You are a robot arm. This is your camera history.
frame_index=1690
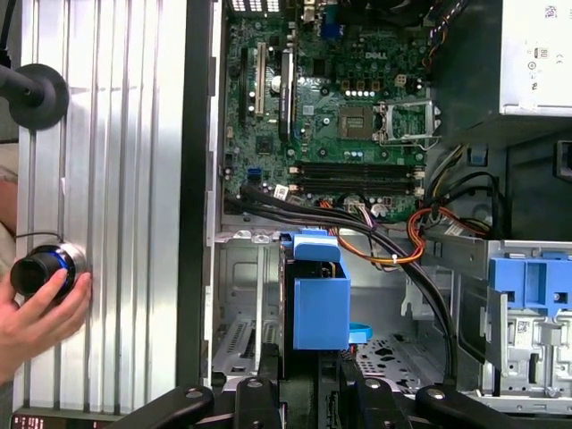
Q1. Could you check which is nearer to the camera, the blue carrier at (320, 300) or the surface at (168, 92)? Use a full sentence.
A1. Between the blue carrier at (320, 300) and the surface at (168, 92), the one that comes first in depth is the blue carrier at (320, 300).

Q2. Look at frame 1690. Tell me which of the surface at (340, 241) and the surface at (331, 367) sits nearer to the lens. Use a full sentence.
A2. Comparing the surface at (340, 241) with the surface at (331, 367), the nearer to the camera is the surface at (331, 367).

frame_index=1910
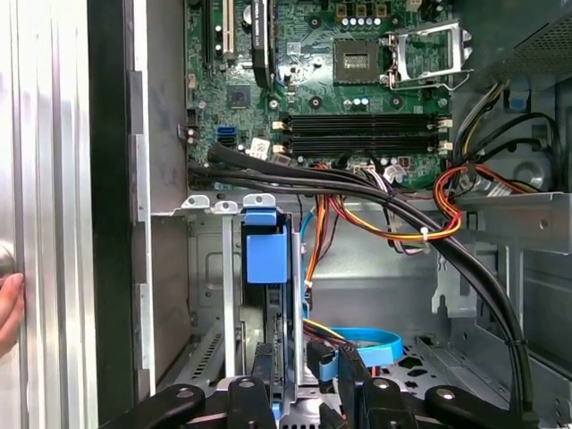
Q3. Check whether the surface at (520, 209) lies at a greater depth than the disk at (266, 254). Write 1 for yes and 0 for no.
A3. 1

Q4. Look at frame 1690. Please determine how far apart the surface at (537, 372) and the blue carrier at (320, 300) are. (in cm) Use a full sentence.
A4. Going straight from the surface at (537, 372) to the blue carrier at (320, 300) covers 26.7cm.

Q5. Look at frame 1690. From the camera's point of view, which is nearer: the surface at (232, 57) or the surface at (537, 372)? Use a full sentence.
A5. The surface at (232, 57) and the surface at (537, 372) differ in depth, and the closer of them is the surface at (537, 372).

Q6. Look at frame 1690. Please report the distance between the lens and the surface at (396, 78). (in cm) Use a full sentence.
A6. Seen from the camera, the surface at (396, 78) lies at a depth of 42.6cm.

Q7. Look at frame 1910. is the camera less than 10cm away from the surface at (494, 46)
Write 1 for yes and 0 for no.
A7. 0

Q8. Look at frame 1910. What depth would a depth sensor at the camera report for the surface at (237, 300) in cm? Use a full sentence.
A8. The depth at the surface at (237, 300) is 19.9cm.

